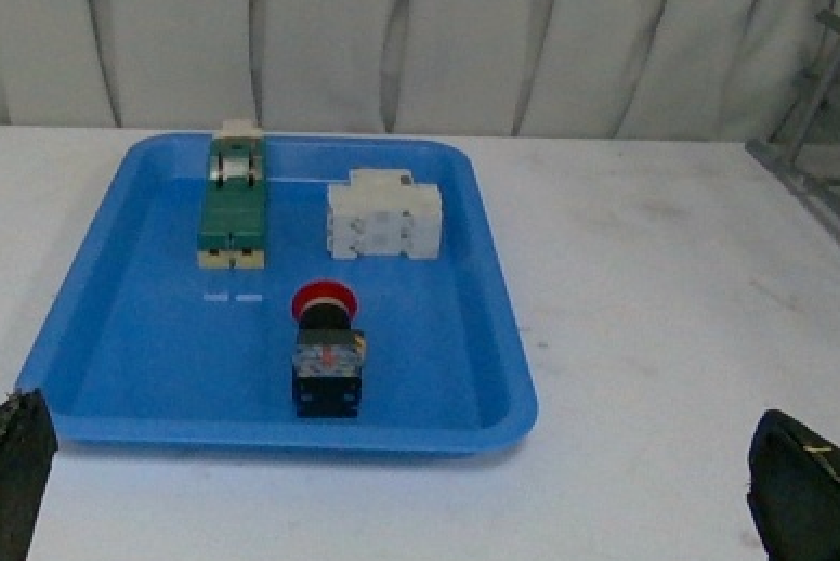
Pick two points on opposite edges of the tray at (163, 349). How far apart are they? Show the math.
Physical size ≈ 26.5 cm
Opposite edges: (62, 286), (508, 300)
Apparent size = √((508 - 62)² + (300 - 286)²) = 446 px
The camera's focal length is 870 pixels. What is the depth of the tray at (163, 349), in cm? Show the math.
Distance from the camera = focal length · physical size / apparent size = 870 · 26.5 / 446 = 51.7 cm
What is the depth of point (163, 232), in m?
0.626
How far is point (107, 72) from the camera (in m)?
0.748
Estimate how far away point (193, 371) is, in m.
0.499
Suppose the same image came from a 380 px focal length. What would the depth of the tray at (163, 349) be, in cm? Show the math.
Distance from the camera = focal length · physical size / apparent size = 380 · 26.5 / 446 = 22.6 cm
